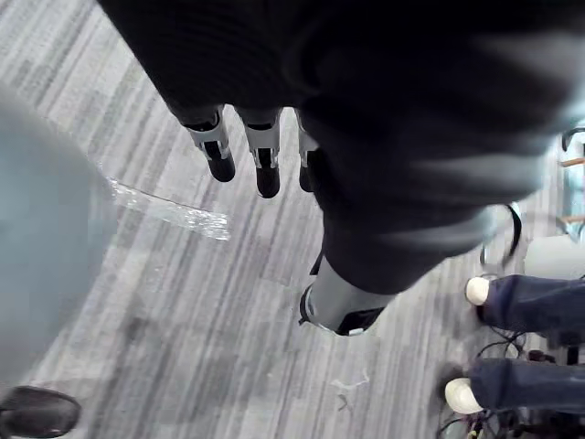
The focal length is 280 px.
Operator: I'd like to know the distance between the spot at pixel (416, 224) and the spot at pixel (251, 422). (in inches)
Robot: Around 28.2 inches
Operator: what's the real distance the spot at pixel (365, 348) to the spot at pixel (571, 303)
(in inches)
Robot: Around 25.9 inches
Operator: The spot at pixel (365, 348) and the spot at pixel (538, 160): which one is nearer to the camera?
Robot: The spot at pixel (538, 160)
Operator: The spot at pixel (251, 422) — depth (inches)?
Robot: Around 24.5 inches
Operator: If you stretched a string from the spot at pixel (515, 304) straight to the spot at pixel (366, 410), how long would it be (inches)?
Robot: Around 24.9 inches
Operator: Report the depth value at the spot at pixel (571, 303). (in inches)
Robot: Around 32.8 inches
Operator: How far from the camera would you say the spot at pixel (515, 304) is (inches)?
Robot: Around 37.4 inches
